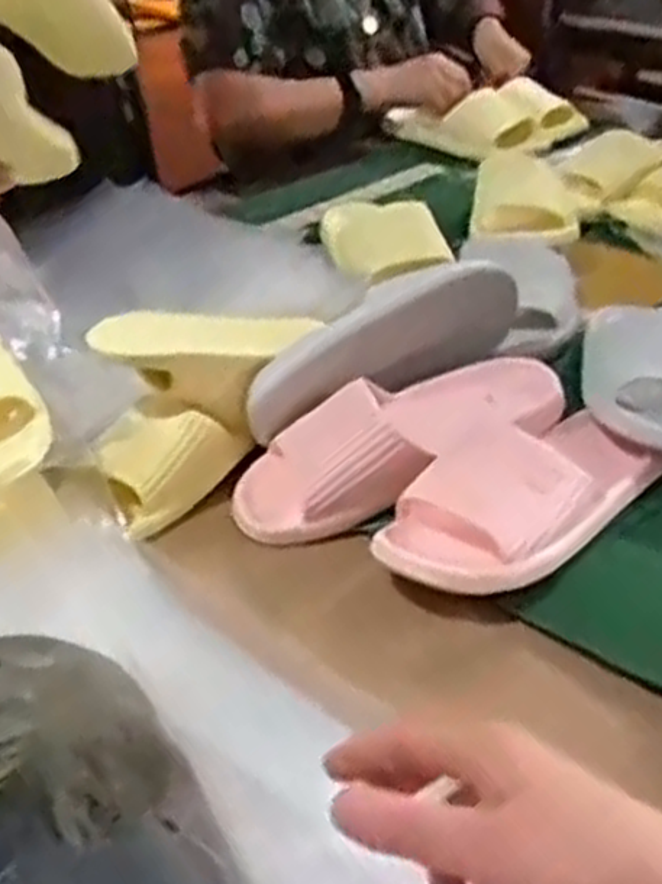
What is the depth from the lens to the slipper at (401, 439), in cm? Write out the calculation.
Edge pixels: (232, 515), (540, 361)
Real size parallel to the image plane ≈ 26.2 cm
Size in pixels = √((540 - 232)² + (515 - 361)²) = 344 px
Focal length ≈ 1090 px
Distance = focal length · real size / size in pixels = 1090 · 26.2 / 344 = 83.0 cm
